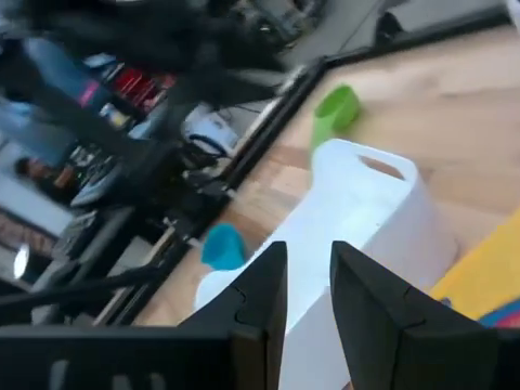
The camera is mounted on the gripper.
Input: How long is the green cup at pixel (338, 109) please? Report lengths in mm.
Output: close to 96 mm
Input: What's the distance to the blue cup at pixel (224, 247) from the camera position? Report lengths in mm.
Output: Its depth is about 478 mm.
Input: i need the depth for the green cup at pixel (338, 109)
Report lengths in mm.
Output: Looks like 477 mm.
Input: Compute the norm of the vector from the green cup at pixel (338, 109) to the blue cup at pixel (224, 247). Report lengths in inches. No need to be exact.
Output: Somewhere around 10 in.
